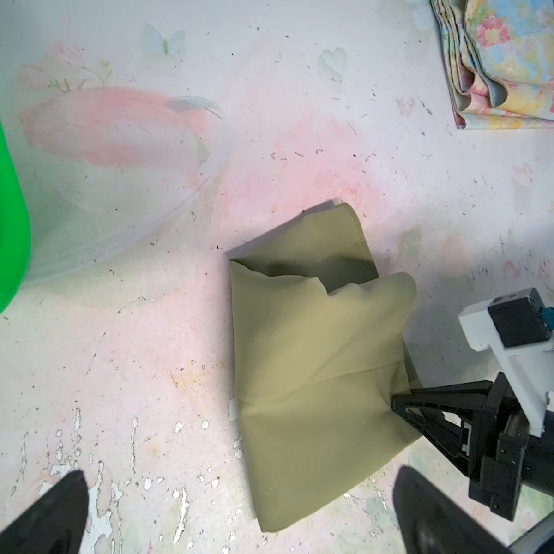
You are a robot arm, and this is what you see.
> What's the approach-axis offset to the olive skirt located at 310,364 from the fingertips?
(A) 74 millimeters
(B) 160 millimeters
(B)
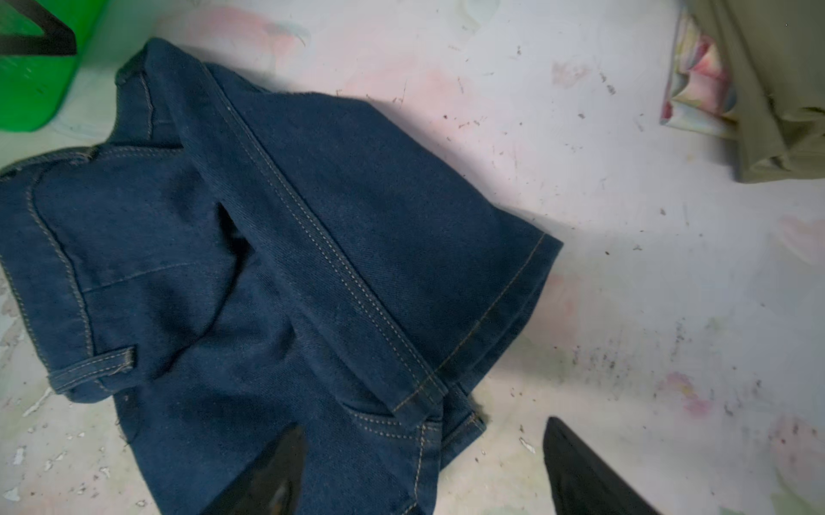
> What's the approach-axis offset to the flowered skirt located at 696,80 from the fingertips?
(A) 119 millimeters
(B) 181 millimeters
(B)
